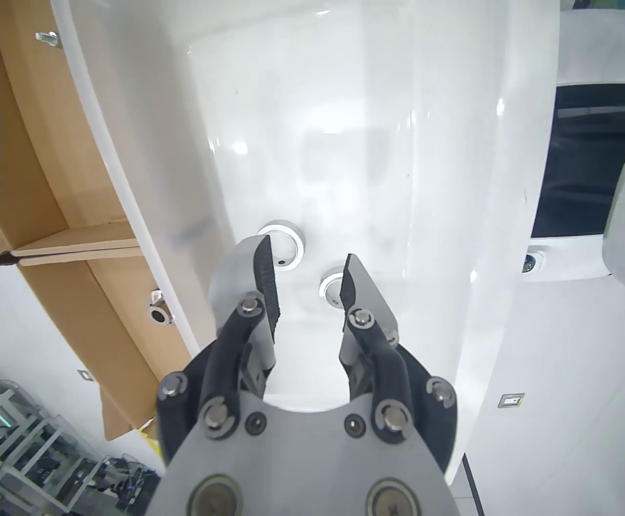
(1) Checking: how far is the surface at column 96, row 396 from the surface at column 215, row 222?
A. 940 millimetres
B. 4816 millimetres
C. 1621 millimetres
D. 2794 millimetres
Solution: D
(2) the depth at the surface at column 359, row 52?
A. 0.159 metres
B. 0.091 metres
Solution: A
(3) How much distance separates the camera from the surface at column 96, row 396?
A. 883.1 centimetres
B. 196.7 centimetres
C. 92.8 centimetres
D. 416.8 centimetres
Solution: B
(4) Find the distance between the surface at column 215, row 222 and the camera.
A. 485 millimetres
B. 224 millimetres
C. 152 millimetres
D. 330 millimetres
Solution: B
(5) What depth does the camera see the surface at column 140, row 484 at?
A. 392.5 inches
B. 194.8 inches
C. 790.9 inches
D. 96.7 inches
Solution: D
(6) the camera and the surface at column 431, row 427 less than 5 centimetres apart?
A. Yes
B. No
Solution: B
